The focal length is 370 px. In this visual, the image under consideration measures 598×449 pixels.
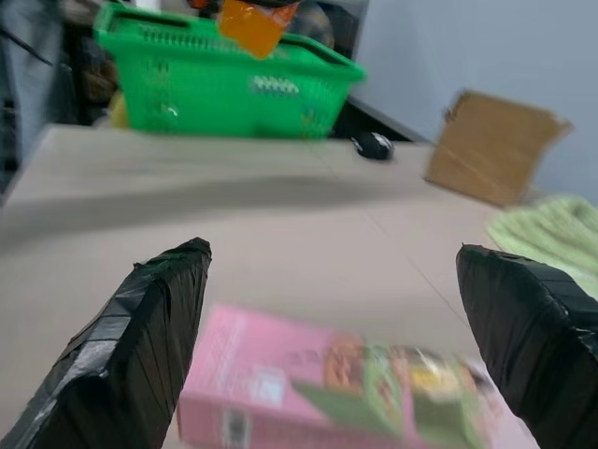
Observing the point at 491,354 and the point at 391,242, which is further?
the point at 391,242

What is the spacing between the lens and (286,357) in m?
0.203

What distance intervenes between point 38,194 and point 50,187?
0.058ft

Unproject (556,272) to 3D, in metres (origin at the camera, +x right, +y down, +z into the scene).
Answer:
(0.053, 0.009, 0.073)

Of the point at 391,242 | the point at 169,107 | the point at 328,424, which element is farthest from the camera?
the point at 169,107

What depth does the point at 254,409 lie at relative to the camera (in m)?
0.180

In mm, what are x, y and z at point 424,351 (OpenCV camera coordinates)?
(93, 90, 264)

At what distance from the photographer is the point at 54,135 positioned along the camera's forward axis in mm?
514

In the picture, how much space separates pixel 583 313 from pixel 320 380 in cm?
15.2

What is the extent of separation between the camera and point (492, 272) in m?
0.083

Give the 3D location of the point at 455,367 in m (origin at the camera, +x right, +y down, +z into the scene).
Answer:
(0.092, 0.081, 0.210)

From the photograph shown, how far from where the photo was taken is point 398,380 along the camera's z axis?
199 mm

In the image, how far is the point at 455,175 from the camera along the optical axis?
541 mm

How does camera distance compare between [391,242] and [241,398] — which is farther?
[391,242]

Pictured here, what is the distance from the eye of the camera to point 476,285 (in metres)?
0.092

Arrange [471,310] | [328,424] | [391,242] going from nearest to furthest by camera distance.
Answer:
[471,310] < [328,424] < [391,242]

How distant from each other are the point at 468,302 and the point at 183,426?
165 mm

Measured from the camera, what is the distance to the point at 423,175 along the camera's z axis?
1.901ft

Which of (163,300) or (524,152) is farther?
(524,152)

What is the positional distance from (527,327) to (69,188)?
1.498 feet

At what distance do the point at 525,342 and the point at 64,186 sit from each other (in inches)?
18.24

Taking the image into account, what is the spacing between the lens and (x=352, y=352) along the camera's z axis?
0.212 meters

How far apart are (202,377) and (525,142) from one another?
492mm
